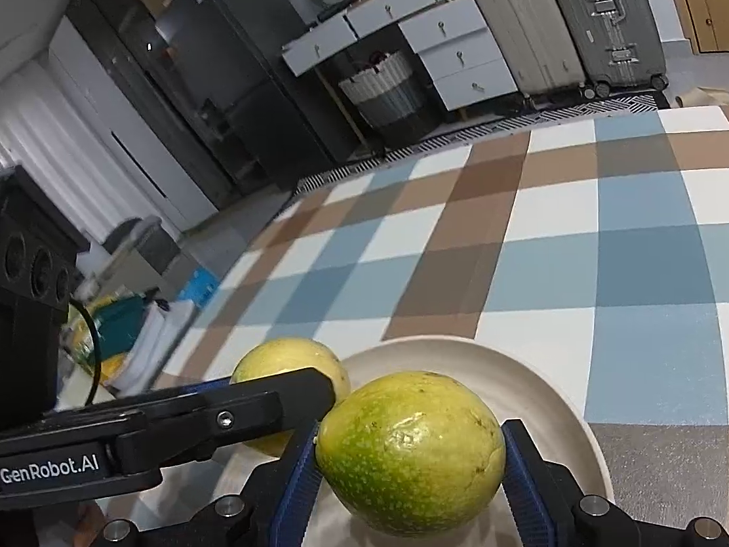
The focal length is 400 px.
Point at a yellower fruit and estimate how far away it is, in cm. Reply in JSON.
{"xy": [414, 454], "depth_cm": 9.4}
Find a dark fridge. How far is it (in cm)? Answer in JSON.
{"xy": [235, 72], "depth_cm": 167.6}
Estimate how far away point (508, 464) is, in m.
0.102
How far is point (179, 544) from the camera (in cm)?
6.6
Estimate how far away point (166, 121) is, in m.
2.211
